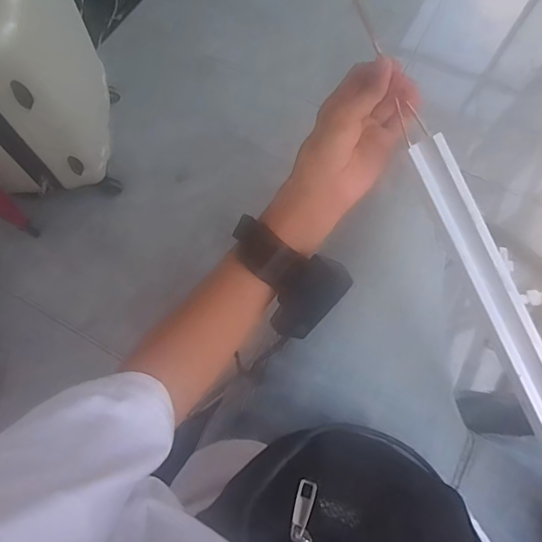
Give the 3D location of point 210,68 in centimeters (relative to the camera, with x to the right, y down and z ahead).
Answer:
(-15.7, -52.3, 108.2)

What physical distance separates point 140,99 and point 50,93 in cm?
36.5

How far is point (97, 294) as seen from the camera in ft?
3.381

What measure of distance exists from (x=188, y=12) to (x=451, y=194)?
1.084 m

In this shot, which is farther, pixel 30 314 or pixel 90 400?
pixel 30 314

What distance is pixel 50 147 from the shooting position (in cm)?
81.2

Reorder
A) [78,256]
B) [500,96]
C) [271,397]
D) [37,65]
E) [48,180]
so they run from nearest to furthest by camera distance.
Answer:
1. [271,397]
2. [37,65]
3. [48,180]
4. [78,256]
5. [500,96]

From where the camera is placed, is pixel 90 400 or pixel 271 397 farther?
pixel 271 397

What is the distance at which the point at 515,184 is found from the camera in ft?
3.874

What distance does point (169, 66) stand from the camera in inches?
42.98

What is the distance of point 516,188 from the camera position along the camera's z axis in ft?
3.859

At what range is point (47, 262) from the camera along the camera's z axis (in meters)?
0.997

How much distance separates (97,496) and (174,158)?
91.0 centimetres

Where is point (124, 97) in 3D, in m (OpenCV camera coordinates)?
(-0.383, -0.457, 1.100)

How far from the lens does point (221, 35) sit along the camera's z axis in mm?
1096

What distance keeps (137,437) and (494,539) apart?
0.325 m

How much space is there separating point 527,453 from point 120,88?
1.123 meters

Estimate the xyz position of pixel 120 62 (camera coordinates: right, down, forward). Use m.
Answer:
(-0.405, -0.560, 1.117)

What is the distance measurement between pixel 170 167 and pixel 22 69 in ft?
1.442

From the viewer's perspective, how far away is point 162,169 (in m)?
1.057

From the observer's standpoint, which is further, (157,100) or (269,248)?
(157,100)

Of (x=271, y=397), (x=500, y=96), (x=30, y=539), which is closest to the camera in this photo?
(x=30, y=539)

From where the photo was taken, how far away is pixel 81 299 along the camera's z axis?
1.018 m
